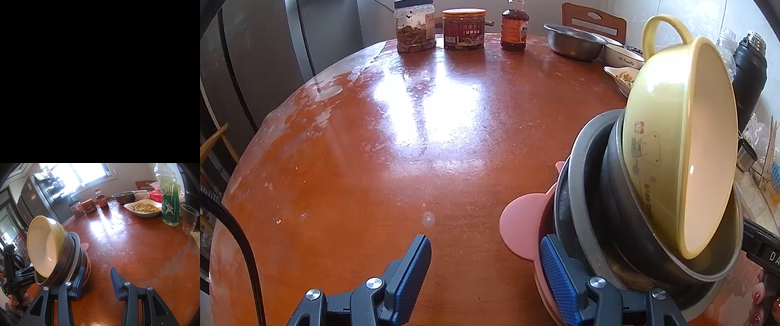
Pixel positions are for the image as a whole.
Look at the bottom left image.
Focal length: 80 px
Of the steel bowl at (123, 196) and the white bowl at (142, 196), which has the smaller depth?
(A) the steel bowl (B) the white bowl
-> B
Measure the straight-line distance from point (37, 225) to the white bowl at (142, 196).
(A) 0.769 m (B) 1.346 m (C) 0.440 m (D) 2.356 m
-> C
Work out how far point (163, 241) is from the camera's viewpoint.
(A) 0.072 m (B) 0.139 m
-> B
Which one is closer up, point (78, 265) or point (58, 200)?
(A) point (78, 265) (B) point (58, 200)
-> A
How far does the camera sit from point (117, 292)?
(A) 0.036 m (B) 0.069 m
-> B
